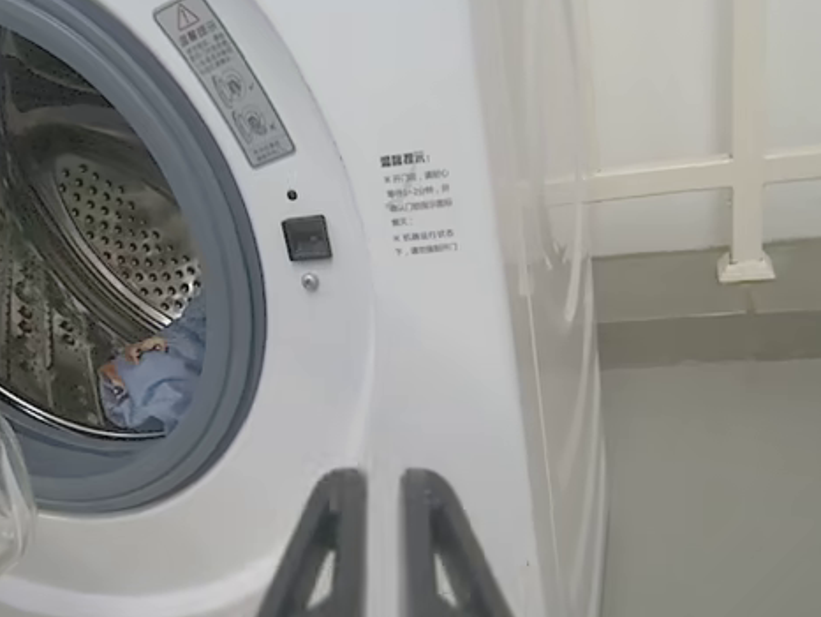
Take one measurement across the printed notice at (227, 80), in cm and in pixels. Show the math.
Real size ~ 8.0 cm
Edges: (175, 0), (278, 158)
Size in the image = sqrt((278 - 175)**2 + (158 - 0)**2) = 189 px
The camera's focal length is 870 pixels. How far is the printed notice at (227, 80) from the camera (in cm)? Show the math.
Distance from the camera = focal length * real size / size in the image = 870 * 8.0 / 189 = 36.8 cm
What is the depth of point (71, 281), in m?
0.913
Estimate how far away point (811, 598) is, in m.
0.772
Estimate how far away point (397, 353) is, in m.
0.415
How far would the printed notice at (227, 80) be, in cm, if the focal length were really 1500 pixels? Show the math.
Distance from the camera = focal length * real size / size in the image = 1500 * 8.0 / 189 = 63.5 cm
